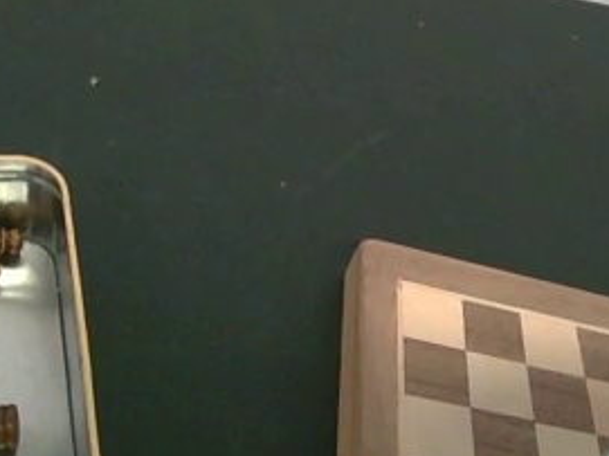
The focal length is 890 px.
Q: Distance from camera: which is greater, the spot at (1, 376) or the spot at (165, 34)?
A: The spot at (165, 34).
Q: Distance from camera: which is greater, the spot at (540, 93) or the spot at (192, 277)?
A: The spot at (540, 93).
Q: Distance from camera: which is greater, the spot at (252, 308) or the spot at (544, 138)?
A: The spot at (544, 138).
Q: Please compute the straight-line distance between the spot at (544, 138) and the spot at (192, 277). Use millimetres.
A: 273 millimetres.
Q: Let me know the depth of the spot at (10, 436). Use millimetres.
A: 337 millimetres.
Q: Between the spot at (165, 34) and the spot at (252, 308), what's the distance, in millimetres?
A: 202 millimetres.
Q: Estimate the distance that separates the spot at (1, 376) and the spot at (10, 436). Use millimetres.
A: 34 millimetres.
